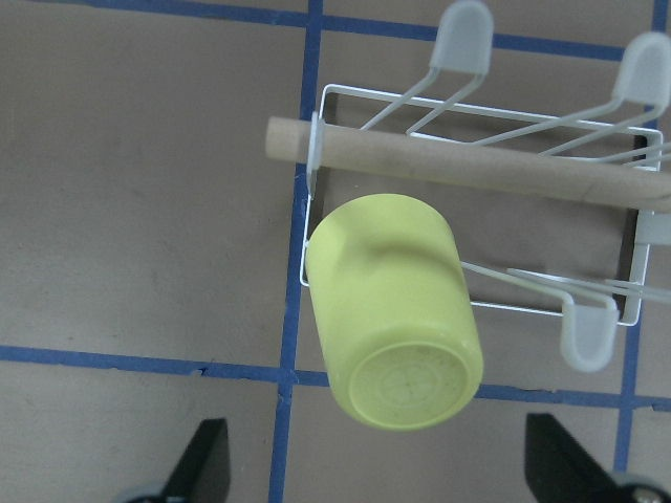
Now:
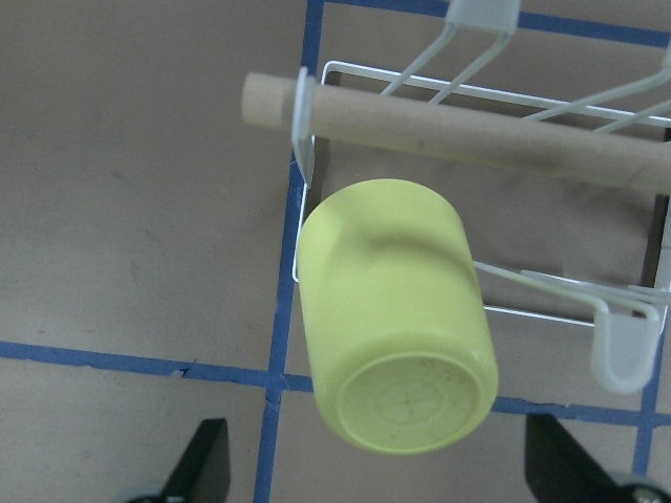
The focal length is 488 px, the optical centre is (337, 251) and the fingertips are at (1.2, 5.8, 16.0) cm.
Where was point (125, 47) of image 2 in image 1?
[140, 75]
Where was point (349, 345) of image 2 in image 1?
[357, 338]
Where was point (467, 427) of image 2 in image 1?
[458, 404]
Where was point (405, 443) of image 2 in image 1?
[407, 420]
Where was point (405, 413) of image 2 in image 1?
[406, 394]
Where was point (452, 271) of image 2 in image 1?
[442, 273]
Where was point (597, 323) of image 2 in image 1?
[564, 313]
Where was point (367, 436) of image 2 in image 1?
[374, 415]
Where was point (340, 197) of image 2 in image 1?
[343, 211]
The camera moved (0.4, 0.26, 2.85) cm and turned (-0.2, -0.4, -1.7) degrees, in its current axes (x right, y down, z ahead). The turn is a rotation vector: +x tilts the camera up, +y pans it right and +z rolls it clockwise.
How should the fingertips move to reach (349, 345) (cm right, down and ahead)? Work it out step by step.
Match in image 1: (357, 338)
Lens distortion: small
Without the rotation = (357, 338) rotated by (0.2, 0.4, 1.7) degrees = (358, 337)
Disparity in x = 358 − 349 = 9 px, too small to triangulate
Depth ≈ 14.5 cm
Right of the camera = (x − centre x) × depth / focal length = (349 − 337) × 14.5 / 488 = 0.4 cm
Down from the camera = (y − centre y) × depth / focal length = (345 − 251) × 14.5 / 488 = 2.8 cm
Offset = (right, down, depth) − fingertips = (0.4, 2.8, 14.5) − (1.2, 5.8, 16.0) = (-0.8, -3.0, -1.5) cm
Between the fingers? no
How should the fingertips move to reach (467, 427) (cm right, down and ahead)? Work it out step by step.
Match in image 1: (458, 404)
Lens distortion: small
Without the rotation = (458, 404) rotated by (0.2, 0.4, 1.7) degrees = (457, 406)
Disparity in y = 406 − 427 = -21 px
Pixels from centre = 406 − 251 = 155 px
Depth = (focal length × move down − pixels from centre × move ahead) / disparity = (488 × 0.26 − 155 × 2.85) / (-21) = (126.88 − 441.75) / (-21) = -314.87 / (-21) = 15.0 cm
Right of the camera = (x − centre x) × depth / focal length = (467 − 337) × 15.0 / 488 = 4.0 cm
Down from the camera = (y − centre y) × depth / focal length = (427 − 251) × 15.0 / 488 = 5.4 cm
Offset = (right, down, depth) − fingertips = (4.0, 5.4, 15.0) − (1.2, 5.8, 16.0) = (2.8, -0.4, -1.0) cm
Between the fingers? maybe
